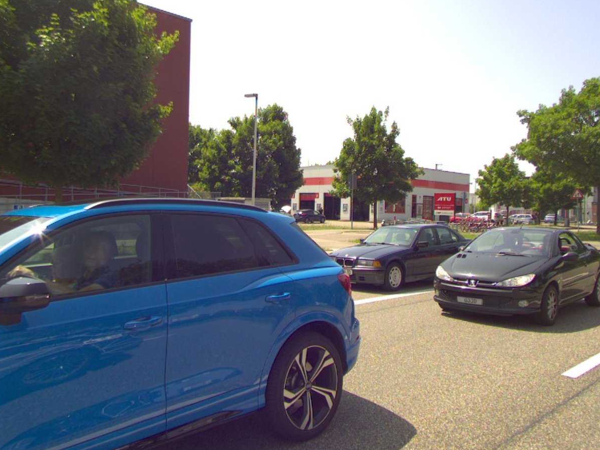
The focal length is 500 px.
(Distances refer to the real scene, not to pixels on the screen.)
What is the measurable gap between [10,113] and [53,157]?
139cm

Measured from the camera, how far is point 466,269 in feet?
25.8

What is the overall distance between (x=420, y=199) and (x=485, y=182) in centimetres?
1461

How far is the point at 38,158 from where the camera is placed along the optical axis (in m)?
11.0

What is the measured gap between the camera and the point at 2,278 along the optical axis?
3.48m

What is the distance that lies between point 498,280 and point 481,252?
2.84 ft

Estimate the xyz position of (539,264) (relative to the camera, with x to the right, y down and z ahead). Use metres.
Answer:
(3.44, 0.54, 7.65)

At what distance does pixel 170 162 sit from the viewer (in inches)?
1109

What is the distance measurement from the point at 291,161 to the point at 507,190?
25.9 meters

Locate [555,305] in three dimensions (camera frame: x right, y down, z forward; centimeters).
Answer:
(358, 108, 753)

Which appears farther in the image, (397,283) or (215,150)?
(215,150)

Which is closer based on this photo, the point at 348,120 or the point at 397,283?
the point at 397,283

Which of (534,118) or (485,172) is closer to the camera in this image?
(534,118)

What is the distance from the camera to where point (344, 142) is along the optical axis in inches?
1435

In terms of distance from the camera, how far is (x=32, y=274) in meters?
3.50

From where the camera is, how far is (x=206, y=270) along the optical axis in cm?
402

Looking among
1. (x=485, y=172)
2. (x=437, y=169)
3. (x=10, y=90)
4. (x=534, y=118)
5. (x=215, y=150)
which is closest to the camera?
(x=10, y=90)

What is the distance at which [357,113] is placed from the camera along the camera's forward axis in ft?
120

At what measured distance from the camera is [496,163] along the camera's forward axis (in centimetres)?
5296

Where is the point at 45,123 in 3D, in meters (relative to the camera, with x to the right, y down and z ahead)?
(-5.72, -2.19, 10.56)

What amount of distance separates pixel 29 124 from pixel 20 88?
1695 millimetres

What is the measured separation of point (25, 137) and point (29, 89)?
1.31 m

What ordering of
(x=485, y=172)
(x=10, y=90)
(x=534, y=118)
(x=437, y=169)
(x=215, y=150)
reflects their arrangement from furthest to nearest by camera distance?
1. (x=437, y=169)
2. (x=485, y=172)
3. (x=215, y=150)
4. (x=534, y=118)
5. (x=10, y=90)
